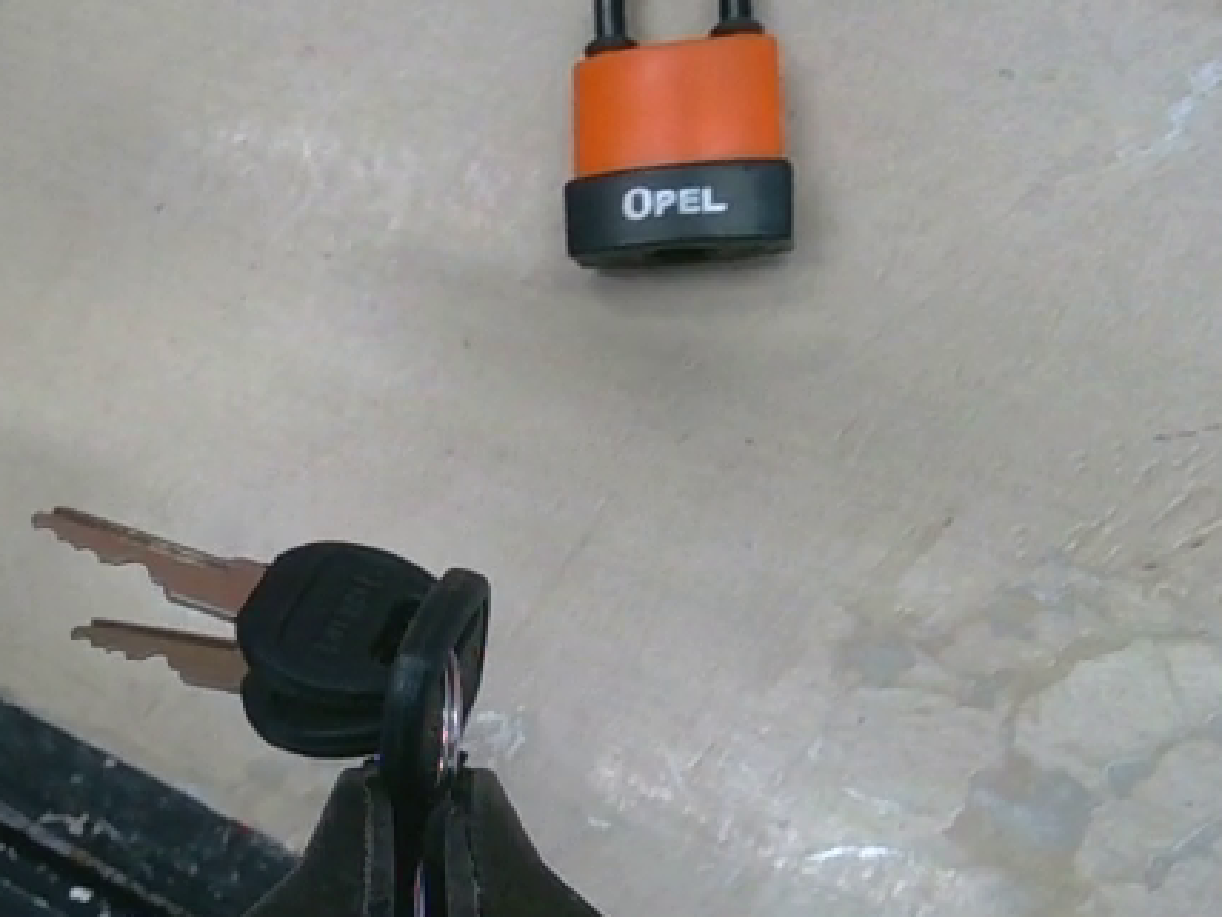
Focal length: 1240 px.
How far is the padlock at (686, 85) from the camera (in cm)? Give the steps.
Physical span ≈ 4.1 cm
Endpoints: (575, 85), (780, 85)
Span in pixels = 780 − 575 = 205 px
Depth = focal length × physical span ÷ span in pixels = 1240 × 4.1 ÷ 205 = 24.8 cm
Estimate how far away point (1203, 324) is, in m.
0.24
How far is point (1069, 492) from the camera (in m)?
0.25
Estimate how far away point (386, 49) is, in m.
0.28
